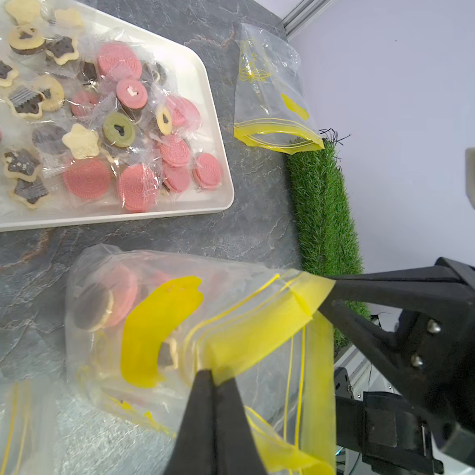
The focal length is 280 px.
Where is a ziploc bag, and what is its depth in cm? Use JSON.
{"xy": [273, 122], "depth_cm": 44.0}
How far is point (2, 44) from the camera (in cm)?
23.8
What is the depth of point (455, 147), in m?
0.529
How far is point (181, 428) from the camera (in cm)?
6.7
